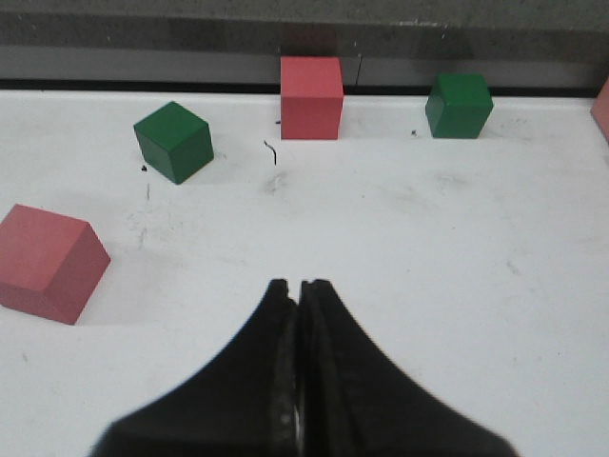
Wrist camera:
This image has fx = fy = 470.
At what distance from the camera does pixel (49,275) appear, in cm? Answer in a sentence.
Pixel (49,275) is at a depth of 31.8 cm.
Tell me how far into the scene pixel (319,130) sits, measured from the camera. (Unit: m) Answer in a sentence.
Looking through the camera, pixel (319,130) is about 0.478 m away.
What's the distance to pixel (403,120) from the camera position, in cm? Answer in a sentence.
From where the picture was taken, pixel (403,120) is about 51.4 cm away.
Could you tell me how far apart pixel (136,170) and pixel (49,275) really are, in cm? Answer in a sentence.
The Euclidean distance from pixel (136,170) to pixel (49,275) measures 15.7 cm.
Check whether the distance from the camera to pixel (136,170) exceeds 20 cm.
Yes.
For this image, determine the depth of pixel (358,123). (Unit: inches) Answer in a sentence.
Looking through the camera, pixel (358,123) is about 20.0 in away.
